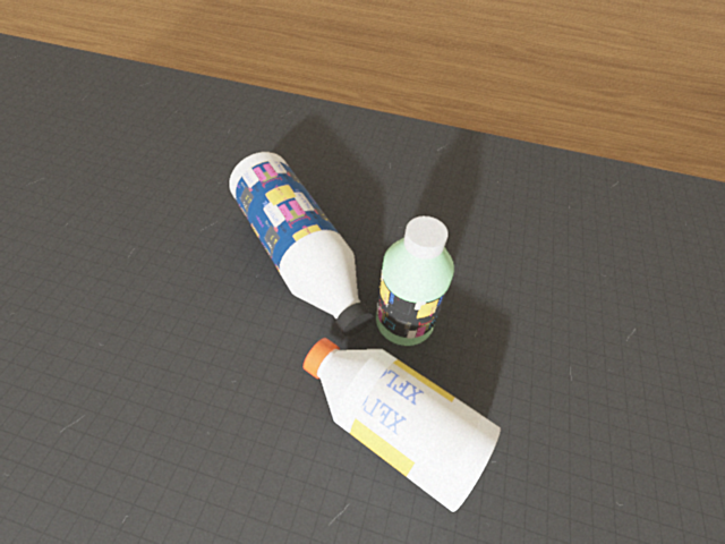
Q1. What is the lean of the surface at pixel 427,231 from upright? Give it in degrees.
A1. Approximately 90°

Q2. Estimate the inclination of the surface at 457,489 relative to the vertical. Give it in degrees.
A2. Approximately 38°

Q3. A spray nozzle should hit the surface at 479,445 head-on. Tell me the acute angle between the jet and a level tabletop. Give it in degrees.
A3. Approximately 85°

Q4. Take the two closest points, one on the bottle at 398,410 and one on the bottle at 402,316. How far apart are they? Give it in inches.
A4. Approximately 1.2 in

